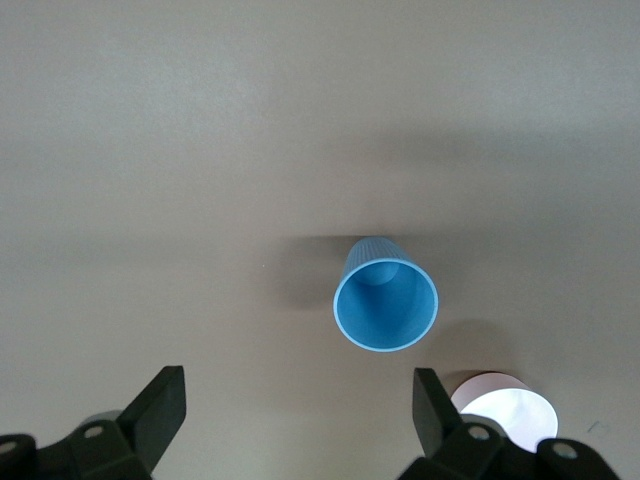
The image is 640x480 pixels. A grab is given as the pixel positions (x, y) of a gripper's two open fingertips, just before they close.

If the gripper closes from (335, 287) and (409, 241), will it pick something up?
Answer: Yes

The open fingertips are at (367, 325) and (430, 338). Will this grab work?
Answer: No

